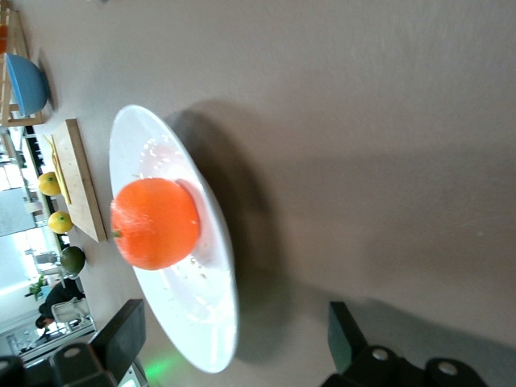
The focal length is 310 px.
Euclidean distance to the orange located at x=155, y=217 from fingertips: 0.101 m
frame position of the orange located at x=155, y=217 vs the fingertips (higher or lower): Higher
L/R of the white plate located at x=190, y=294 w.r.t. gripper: Left
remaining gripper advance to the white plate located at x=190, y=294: 0.120 m
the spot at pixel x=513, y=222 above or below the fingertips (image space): Above
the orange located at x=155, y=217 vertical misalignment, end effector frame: Up 0.036 m
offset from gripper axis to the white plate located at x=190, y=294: Left 0.052 m, down 0.047 m
